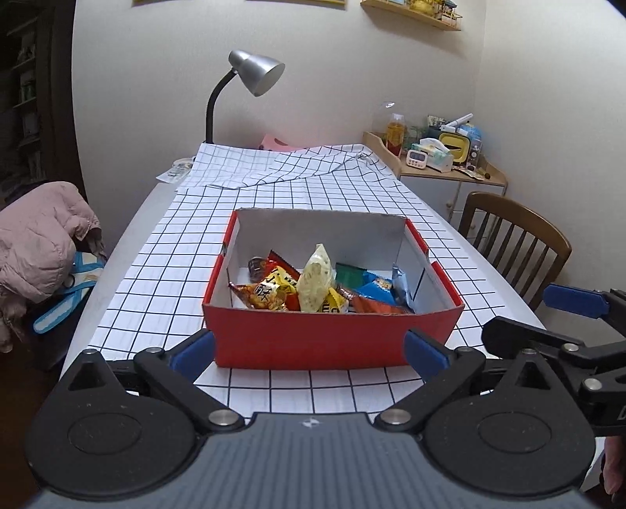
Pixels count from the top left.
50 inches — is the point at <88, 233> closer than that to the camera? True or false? true
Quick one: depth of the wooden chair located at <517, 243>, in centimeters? 91.6 centimeters
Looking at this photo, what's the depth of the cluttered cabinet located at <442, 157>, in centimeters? 99.0 centimeters
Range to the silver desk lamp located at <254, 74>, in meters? 0.727 meters
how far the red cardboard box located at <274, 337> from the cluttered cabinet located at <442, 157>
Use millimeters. 1004 millimeters
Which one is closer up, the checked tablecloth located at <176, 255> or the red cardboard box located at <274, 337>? the red cardboard box
